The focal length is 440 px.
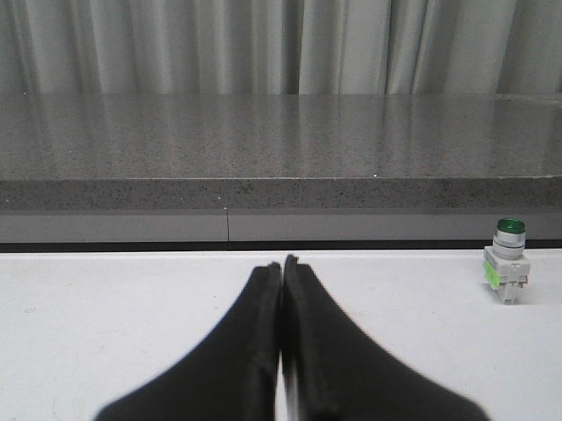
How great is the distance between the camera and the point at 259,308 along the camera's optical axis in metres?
0.097

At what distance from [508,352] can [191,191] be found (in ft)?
1.157

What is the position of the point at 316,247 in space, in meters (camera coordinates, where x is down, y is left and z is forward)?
(0.046, -0.044, 0.554)

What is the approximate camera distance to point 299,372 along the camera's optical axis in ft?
0.264

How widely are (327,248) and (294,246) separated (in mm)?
42

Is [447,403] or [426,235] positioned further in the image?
[426,235]

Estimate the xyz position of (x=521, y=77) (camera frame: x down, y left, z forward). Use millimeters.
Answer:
(-353, -635, 1156)

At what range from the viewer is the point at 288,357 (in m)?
0.099

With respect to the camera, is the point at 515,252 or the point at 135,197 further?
the point at 135,197

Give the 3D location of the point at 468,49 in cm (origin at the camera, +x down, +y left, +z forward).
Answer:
(-40.7, -47.3, 110.1)

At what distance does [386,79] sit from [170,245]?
76.8 centimetres

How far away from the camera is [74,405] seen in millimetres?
332

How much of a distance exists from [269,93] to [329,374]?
1.095 m

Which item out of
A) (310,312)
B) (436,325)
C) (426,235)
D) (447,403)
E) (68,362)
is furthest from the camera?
(426,235)

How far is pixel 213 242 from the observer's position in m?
0.555

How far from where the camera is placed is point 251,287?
0.362ft

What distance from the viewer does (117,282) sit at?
481 mm

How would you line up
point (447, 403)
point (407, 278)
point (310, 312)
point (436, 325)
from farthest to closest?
point (407, 278), point (436, 325), point (310, 312), point (447, 403)

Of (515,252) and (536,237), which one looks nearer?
(515,252)

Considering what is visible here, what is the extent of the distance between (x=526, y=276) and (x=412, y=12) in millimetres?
783

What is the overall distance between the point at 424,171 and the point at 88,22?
2.974 ft

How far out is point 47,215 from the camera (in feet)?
1.739

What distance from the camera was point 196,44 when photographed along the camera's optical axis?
3.531 feet
